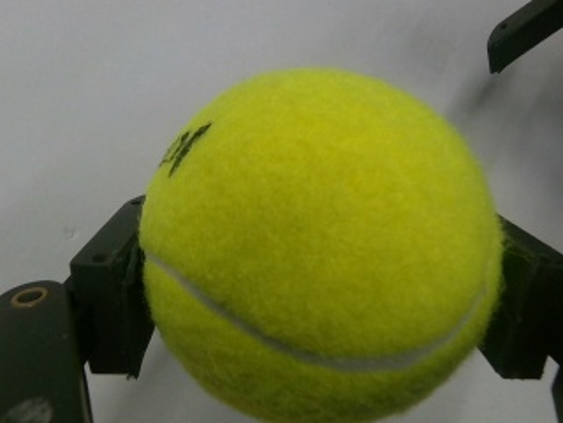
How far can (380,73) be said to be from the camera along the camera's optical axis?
0.221 m

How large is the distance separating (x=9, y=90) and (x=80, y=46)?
38mm

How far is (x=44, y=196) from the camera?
0.476 feet

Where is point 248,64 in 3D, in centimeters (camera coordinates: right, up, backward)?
(-1.7, 7.6, -19.7)

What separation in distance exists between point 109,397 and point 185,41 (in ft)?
0.537

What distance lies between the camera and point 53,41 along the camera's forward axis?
0.170 meters

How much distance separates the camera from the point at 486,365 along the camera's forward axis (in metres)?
0.173

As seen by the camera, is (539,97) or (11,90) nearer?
(11,90)

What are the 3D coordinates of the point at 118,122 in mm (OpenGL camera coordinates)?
(-72, 39, -165)

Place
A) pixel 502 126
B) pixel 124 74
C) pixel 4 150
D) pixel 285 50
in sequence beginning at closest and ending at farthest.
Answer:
pixel 4 150, pixel 124 74, pixel 285 50, pixel 502 126

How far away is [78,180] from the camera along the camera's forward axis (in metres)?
0.151

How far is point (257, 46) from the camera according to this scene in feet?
0.667

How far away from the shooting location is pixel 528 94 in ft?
0.815

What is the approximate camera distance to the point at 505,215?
8.18 inches

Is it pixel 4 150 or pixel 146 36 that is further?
pixel 146 36

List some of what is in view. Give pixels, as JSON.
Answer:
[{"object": "ball", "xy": [321, 247]}]

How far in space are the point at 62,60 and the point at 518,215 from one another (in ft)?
0.790

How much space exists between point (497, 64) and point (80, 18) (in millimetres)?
207
